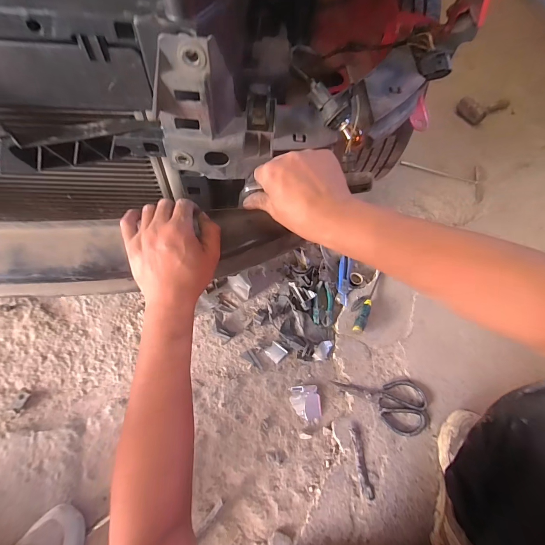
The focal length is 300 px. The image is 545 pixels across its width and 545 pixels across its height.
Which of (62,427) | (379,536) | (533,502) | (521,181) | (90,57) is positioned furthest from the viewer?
(521,181)

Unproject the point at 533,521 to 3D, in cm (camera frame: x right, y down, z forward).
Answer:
(30.4, 29.0, 35.4)

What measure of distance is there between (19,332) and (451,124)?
1.70m

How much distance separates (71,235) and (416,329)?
2.580 ft

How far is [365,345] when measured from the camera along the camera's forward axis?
0.78 metres

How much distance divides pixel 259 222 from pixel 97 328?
0.64 meters

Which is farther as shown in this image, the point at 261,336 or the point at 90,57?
the point at 261,336

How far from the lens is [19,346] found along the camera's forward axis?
75.9cm

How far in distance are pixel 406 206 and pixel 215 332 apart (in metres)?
0.77

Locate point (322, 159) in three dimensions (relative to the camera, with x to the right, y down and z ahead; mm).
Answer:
(50, -114, 305)

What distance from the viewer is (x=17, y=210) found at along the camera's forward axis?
20.15 inches

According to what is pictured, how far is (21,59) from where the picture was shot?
296 millimetres

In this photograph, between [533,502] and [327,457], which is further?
[327,457]

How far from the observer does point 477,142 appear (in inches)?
48.89

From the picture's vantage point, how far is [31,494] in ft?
2.04

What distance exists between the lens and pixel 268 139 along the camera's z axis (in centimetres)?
36.3

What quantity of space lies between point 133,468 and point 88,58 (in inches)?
15.54

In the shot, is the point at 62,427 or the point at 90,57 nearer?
the point at 90,57

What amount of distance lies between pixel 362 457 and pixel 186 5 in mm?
791

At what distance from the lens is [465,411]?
673 millimetres

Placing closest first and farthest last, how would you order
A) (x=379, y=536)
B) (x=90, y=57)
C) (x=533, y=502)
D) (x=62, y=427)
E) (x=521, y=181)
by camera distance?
(x=90, y=57)
(x=533, y=502)
(x=379, y=536)
(x=62, y=427)
(x=521, y=181)

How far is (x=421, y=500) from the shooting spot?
24.47 inches

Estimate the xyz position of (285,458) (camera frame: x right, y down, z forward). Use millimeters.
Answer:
(28, 411, 671)
